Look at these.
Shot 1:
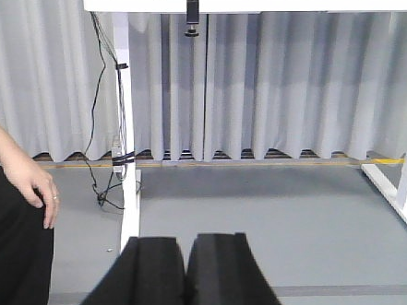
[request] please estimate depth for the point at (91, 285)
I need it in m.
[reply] 1.37 metres
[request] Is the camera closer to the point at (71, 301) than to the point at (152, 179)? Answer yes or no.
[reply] Yes
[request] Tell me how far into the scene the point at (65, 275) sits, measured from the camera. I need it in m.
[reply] 1.40 metres
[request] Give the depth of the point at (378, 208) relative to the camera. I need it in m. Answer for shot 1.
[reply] 1.80 metres
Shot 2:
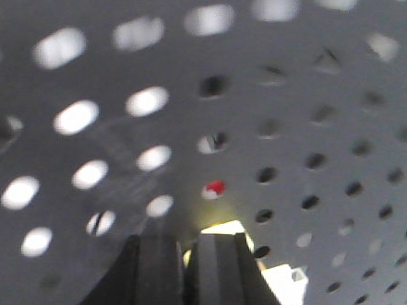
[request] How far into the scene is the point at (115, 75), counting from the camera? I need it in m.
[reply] 0.10 metres
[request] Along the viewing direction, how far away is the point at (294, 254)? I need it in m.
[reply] 0.16 metres
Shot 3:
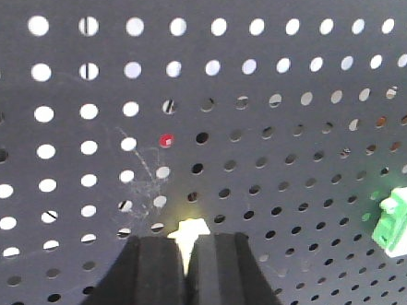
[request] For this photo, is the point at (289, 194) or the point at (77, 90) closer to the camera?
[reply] The point at (77, 90)
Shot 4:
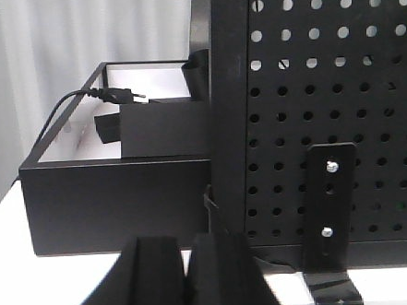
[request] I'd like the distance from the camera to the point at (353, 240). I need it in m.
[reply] 0.31 metres
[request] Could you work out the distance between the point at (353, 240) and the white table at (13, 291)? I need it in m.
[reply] 0.23 metres
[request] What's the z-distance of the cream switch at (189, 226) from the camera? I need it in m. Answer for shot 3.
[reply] 0.21 metres
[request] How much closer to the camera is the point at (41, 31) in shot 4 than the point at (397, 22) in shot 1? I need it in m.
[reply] 0.93 metres
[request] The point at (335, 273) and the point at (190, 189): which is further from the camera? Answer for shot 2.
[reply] The point at (335, 273)
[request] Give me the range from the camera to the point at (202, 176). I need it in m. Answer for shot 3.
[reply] 0.21 metres
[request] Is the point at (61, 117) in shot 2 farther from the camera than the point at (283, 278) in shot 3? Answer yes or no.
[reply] No
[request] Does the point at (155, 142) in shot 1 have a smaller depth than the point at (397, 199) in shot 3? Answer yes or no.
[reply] No
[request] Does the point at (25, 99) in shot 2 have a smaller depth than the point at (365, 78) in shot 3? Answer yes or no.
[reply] Yes
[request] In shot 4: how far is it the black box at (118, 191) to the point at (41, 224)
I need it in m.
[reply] 0.06 metres
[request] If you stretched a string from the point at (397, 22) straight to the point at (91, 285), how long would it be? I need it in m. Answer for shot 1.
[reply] 1.54 metres
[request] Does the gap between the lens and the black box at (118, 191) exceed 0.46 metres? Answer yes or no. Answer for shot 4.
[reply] No
